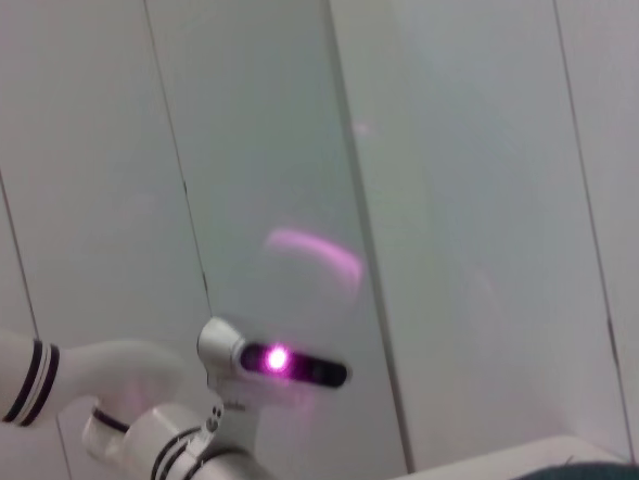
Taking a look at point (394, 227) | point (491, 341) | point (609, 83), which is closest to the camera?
point (609, 83)

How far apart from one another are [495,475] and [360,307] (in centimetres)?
77.1

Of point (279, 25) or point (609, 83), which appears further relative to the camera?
point (279, 25)

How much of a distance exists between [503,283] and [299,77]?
76.7 centimetres

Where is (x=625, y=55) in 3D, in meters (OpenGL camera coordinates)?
(0.252, 0.152, -0.545)

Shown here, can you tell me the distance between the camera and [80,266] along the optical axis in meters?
1.430

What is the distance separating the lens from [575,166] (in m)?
0.638

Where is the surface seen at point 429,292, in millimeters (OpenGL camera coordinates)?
(184, -89, -1103)

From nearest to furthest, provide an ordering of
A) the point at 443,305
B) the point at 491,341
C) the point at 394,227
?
1. the point at 491,341
2. the point at 443,305
3. the point at 394,227

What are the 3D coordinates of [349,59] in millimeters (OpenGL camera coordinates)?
(60, 359, -1306)

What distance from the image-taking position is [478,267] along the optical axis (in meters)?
0.880

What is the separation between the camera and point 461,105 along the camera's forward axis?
0.830 metres

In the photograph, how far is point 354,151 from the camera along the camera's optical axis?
142.6 cm

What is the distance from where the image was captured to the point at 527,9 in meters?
0.658

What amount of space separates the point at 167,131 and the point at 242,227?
0.259 m

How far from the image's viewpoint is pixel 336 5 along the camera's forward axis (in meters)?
1.330

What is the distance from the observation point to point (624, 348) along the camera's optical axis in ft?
2.061

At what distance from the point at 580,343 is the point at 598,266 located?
9.9cm

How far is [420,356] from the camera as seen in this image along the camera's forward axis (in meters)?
1.226

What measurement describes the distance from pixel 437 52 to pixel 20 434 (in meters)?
1.213

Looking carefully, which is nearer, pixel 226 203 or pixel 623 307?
pixel 623 307

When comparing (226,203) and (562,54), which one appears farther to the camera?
(226,203)

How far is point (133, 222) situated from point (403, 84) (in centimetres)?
68.7
